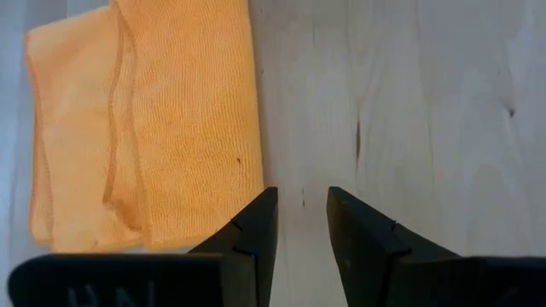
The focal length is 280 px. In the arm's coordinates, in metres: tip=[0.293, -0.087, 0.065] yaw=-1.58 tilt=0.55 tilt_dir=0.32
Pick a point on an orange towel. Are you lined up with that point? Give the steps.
Orange towel: pixel (148, 157)
Spot straight below the gripper: (313, 204)
Offset right in the picture ≈ -0.109 m
Offset up in the picture ≈ 0.031 m
Picture right, in the arm's axes = (cos(yaw), sin(yaw)) = (cos(-1.58), sin(-1.58)) = (-0.009, -1.000)
Picture up, in the arm's axes = (-sin(yaw), cos(yaw)) = (1.000, -0.009)
Move = offset right × picture right + offset up × picture up = -0.109 × (-0.009, -1.000) + 0.031 × (1.000, -0.009) = (0.032, 0.109) m
Goal = tip + move = (0.293, -0.087) + (0.032, 0.109) = (0.325, 0.022) m
Length of the move = √(0.032² + 0.109²) = 0.114 m
Lined up (within 0.02 m)? 0.114 ≥ 0.02, so no
